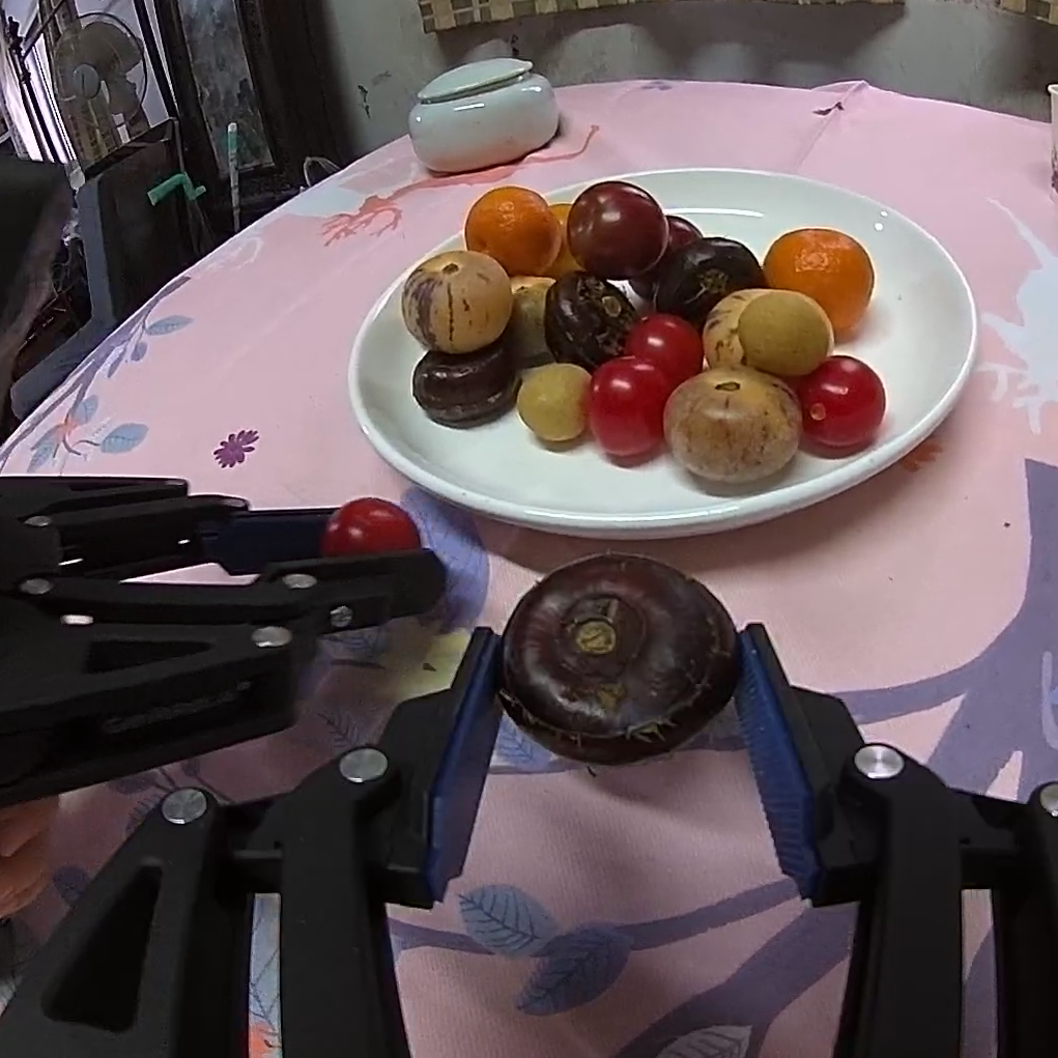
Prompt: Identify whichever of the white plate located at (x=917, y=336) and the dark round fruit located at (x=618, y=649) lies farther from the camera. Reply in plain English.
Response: Of the white plate located at (x=917, y=336) and the dark round fruit located at (x=618, y=649), the more distant from the viewpoint is the white plate.

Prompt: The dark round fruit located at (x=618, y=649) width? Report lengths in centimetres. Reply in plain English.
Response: The span of the dark round fruit located at (x=618, y=649) from edge to edge is 4.2 centimeters.

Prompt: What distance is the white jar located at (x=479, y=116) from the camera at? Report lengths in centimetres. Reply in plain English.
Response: The white jar located at (x=479, y=116) has a depth from the camera of 46.5 centimeters.

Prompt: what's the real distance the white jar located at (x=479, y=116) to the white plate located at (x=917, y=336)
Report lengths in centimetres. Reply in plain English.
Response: Straight-line distance, the white jar located at (x=479, y=116) to the white plate located at (x=917, y=336): 41.9 centimeters.

